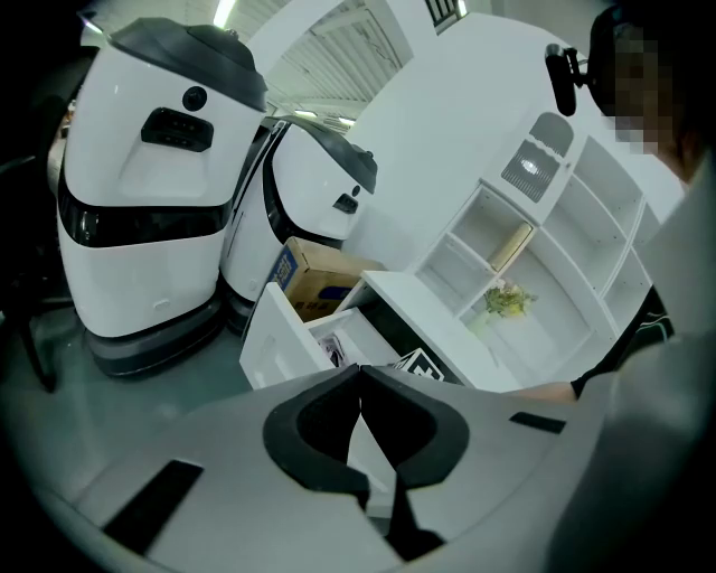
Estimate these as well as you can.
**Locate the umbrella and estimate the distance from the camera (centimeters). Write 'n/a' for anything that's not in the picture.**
n/a

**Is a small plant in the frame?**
Yes

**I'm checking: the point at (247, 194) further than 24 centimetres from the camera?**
Yes

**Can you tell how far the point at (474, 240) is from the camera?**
77 centimetres

